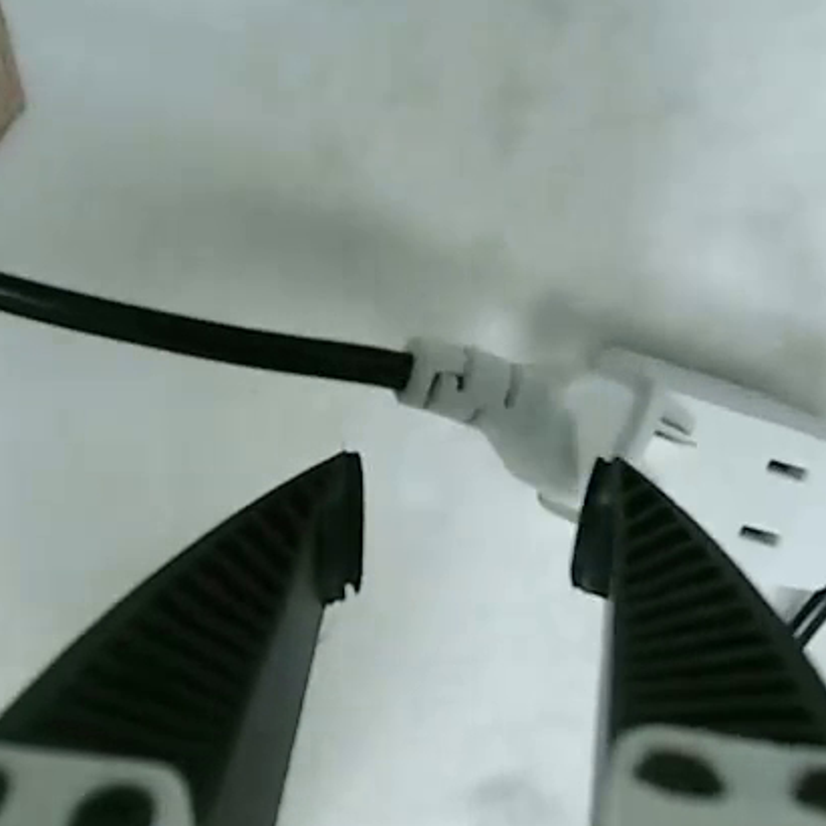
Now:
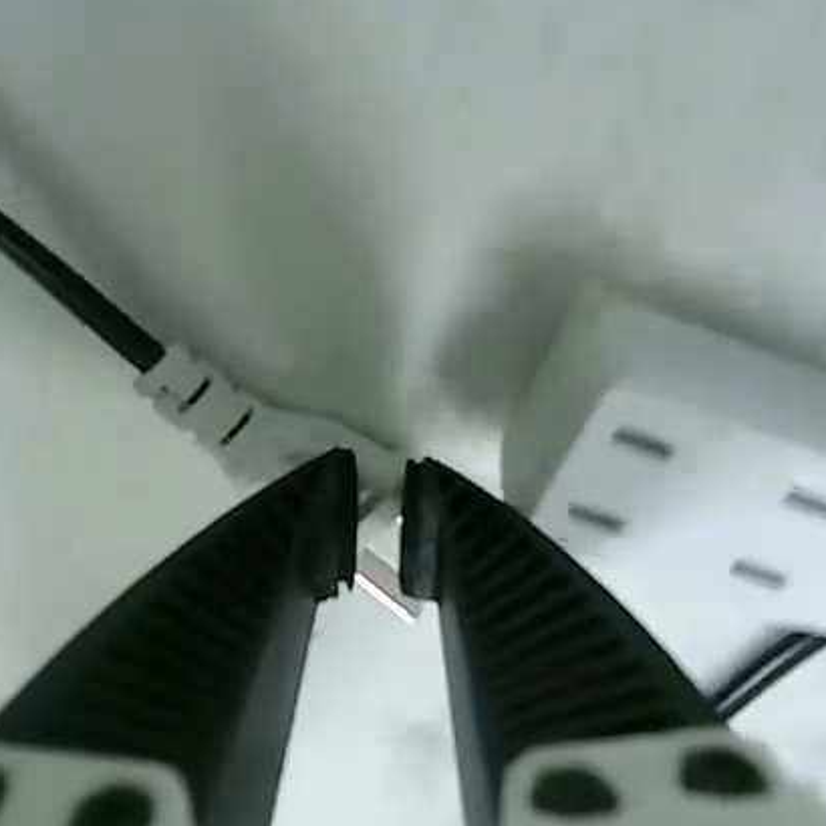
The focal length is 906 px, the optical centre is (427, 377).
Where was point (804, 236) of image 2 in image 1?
[739, 308]
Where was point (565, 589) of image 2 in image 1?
on the gripper
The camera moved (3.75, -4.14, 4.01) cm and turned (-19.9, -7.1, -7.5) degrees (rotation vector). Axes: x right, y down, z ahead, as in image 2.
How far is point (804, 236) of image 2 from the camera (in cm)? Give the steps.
Match in image 1: (739, 308)
Lens distortion: small
With the camera's turn undone = (739, 308) rotated by (19.9, 7.1, 7.5) degrees = (936, 13)
Shift in y = 13 − 236 = -223 px
Pixels from centre = 13 − 377 = -364 px
Depth = (focal length × move down − pixels from centre × move ahead) / shift = (906 × (-4.14) − (-364) × 4.01) / (-223) = (-3750.84 − (-1459.64)) / (-223) = -2291.2 / (-223) = 10.3 cm
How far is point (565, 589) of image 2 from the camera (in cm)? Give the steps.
Match in image 1: it moves with the camera, so can't triangulate
Estimated depth ≈ 10.3 cm
